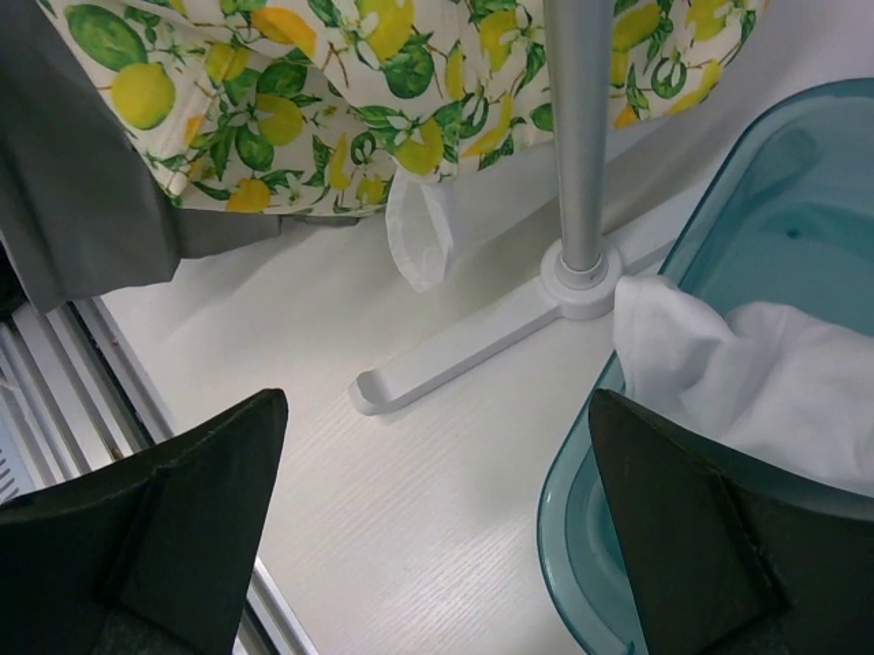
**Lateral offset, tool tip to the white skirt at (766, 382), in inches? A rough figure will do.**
6 to the right

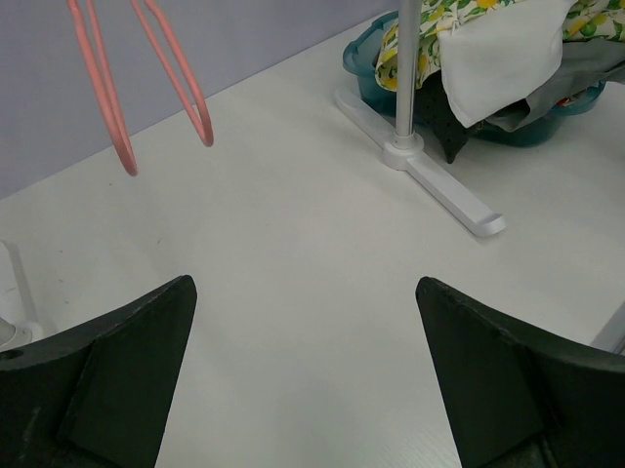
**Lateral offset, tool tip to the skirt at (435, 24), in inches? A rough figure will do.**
6 to the right

